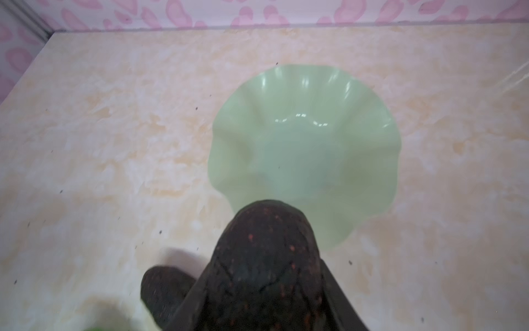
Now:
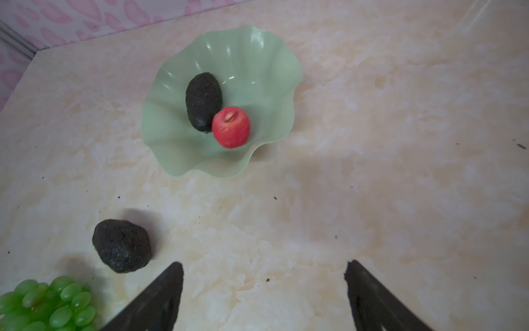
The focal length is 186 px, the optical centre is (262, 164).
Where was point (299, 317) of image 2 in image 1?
out of view
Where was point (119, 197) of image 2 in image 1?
[161, 232]
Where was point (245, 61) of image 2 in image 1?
[319, 101]
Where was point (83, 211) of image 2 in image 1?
[114, 243]
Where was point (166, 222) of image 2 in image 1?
hidden
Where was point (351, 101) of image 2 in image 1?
[429, 163]
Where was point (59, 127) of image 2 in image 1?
[82, 131]
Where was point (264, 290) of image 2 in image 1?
out of view
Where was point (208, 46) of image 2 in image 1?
[283, 78]
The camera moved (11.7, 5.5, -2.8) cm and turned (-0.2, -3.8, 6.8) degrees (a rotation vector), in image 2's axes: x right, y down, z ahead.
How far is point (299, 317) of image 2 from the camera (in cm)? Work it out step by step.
Match in image 1: out of view, so can't triangulate
Depth ≈ 19.7 cm
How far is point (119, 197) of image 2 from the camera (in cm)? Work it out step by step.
Match in image 1: (161, 232)
Lens distortion: small
Corrected for the turn = (161, 232) rotated by (0.2, 3.8, -6.8) degrees = (185, 240)
Parallax in x = 185 - 119 = 66 px
Pixels from centre = 185 - 262 = -77 px
Depth = (focal length · move right - pixels from centre · move ahead) / parallax = (186 · 11.7 - (-77) · (-2.8)) / 66 = (2176.2 - 215.6) / 66 = 1960.6 / 66 = 29.7 cm
